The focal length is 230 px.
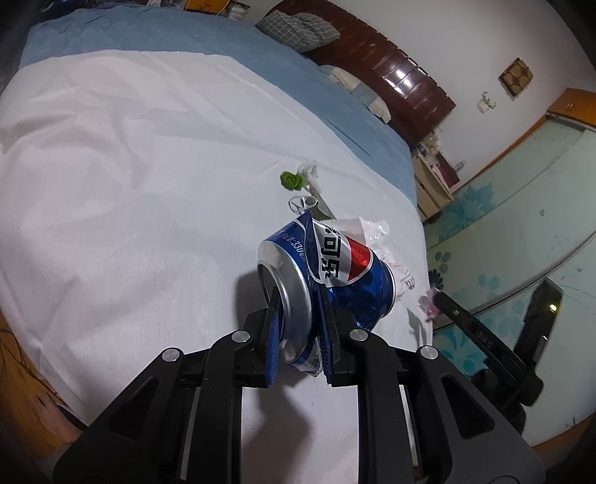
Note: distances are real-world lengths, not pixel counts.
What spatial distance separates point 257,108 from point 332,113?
45.0cm

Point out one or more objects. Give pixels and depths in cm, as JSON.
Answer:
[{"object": "crushed blue can", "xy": [328, 276], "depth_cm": 13.0}]

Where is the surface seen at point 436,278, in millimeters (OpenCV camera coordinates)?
(902, 249, 1305)

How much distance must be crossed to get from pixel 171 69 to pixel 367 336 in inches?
21.78

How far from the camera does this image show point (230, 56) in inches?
23.28

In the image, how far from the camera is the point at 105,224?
12.2 centimetres

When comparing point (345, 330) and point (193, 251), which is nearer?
point (345, 330)

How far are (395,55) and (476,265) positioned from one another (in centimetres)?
186.3

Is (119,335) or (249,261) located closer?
(119,335)

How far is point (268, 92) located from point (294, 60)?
3.023 feet

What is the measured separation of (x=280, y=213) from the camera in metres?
0.25

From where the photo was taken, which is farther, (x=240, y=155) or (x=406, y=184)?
(x=406, y=184)

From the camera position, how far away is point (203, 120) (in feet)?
0.90

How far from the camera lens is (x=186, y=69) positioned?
0.36 meters

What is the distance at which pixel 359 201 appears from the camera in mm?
396

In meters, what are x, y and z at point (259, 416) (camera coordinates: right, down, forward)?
(-0.025, 0.111, 0.114)

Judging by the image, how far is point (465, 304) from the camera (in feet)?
3.04

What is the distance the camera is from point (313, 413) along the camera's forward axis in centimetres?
13.3
